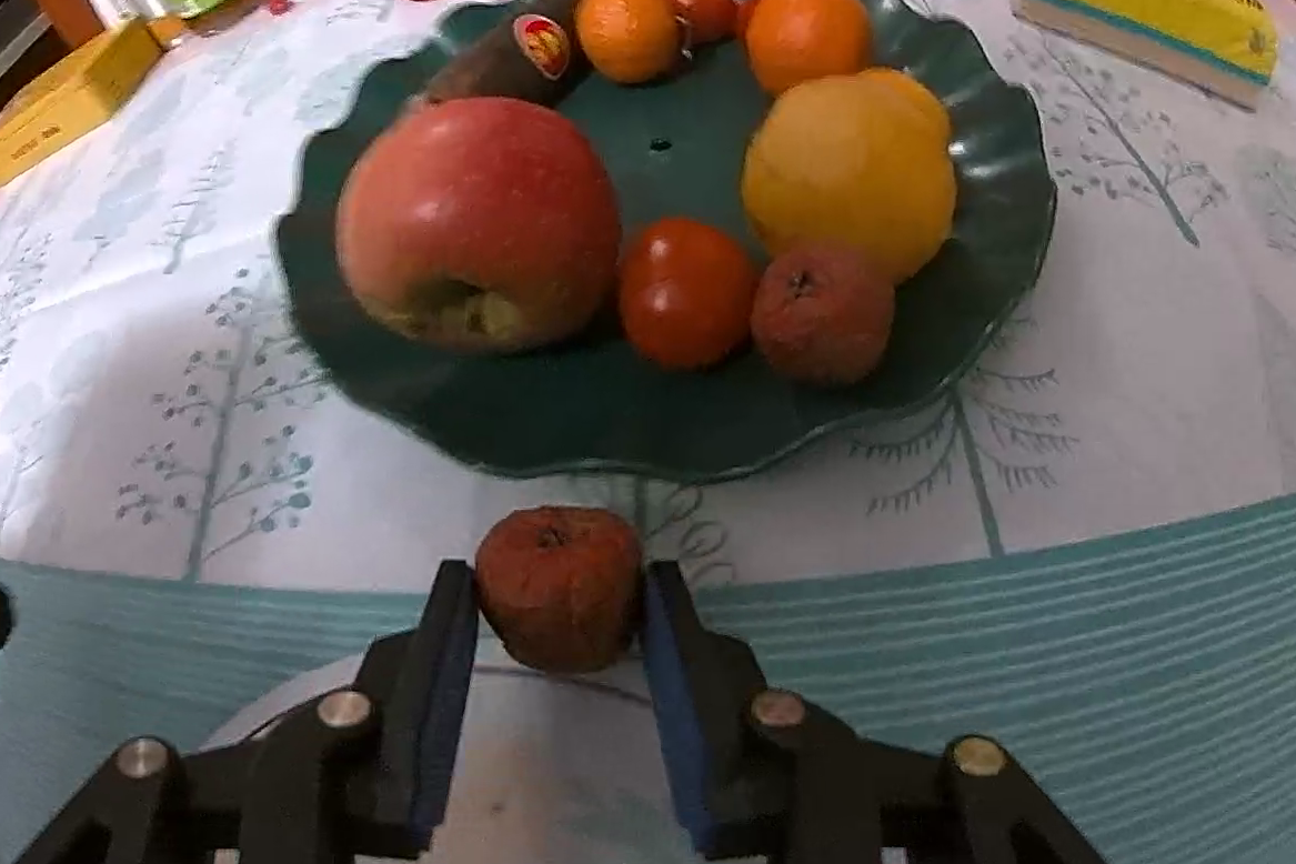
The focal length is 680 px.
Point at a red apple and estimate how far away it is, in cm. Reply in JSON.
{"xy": [482, 223], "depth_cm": 13.1}
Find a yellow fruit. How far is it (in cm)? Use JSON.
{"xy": [849, 184], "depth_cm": 13.0}
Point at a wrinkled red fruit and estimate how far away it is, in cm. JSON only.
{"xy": [821, 314], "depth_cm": 12.5}
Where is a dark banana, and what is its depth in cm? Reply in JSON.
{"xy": [521, 49], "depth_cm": 21.3}
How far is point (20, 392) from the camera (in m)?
0.25
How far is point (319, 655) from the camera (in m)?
0.15
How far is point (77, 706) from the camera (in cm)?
15.6
